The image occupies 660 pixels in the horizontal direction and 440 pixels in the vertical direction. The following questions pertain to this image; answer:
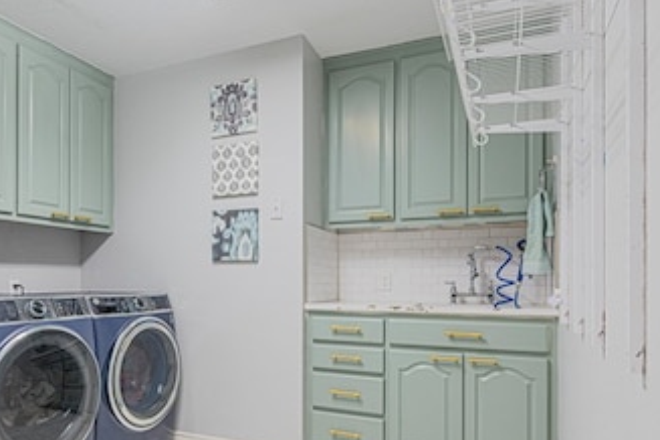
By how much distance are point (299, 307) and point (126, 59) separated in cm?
186

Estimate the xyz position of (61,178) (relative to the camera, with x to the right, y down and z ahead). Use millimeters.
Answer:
(-1577, -240, 2778)

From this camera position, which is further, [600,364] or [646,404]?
[600,364]

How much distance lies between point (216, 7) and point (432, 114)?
4.33ft

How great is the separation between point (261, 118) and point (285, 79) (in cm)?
25

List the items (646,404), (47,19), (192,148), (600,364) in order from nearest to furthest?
(646,404)
(600,364)
(47,19)
(192,148)

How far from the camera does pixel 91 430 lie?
2.22 metres

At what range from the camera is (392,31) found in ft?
10.0

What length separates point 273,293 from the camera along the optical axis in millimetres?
2860

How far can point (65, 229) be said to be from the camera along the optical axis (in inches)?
123

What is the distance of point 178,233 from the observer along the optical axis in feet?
10.1

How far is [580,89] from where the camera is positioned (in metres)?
1.44

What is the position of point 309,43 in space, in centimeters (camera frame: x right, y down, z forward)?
(-16, -100, 310)

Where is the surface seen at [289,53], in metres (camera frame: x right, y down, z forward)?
(-0.27, -0.92, 3.00)

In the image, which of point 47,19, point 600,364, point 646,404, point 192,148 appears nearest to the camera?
point 646,404

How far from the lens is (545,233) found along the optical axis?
273 cm

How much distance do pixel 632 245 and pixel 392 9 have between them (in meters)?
2.12

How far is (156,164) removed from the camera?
316 centimetres

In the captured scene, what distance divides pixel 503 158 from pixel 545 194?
0.33 m

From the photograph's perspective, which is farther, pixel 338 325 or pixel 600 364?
pixel 338 325

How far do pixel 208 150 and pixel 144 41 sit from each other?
700mm

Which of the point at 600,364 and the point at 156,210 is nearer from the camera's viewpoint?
the point at 600,364

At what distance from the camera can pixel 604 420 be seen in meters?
1.35
